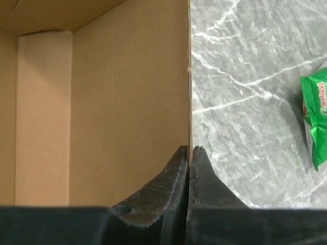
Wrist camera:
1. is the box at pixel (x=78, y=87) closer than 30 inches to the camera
yes
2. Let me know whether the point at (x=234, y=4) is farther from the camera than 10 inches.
yes
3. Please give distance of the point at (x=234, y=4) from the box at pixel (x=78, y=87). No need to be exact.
11 inches
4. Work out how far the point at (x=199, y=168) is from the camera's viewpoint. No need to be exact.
4 inches
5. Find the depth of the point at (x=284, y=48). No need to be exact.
20 inches
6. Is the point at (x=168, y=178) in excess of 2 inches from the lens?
yes
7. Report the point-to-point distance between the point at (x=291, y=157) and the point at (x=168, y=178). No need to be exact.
18 inches
